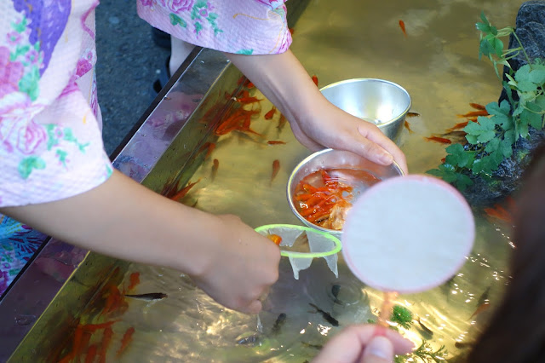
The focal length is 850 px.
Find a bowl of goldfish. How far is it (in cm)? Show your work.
Pixel: (332, 187)
Edges: (291, 208), (394, 162)
Apparent size = sqrt((394 - 291)^2 + (208 - 162)^2) = 113 px
Real size: about 13.7 cm
Depth = focal length * real size / apparent size = 850 * 13.7 / 113 = 103.1 cm
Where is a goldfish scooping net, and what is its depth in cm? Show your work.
Pixel: (303, 245)
Edges: (255, 228), (336, 257)
Apparent size = sqrt((336 - 255)^2 + (257 - 228)^2) = 86 px
Real size: about 10.1 cm
Depth = focal length * real size / apparent size = 850 * 10.1 / 86 = 99.8 cm
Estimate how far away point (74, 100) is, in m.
0.743
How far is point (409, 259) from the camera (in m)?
0.772
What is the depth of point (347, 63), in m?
1.274
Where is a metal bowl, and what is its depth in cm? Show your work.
Pixel: (336, 164)
Edges: (287, 189), (394, 162)
Apparent size = sqrt((394 - 287)^2 + (189 - 162)^2) = 110 px
Real size: about 13.5 cm
Depth = focal length * real size / apparent size = 850 * 13.5 / 110 = 104.3 cm
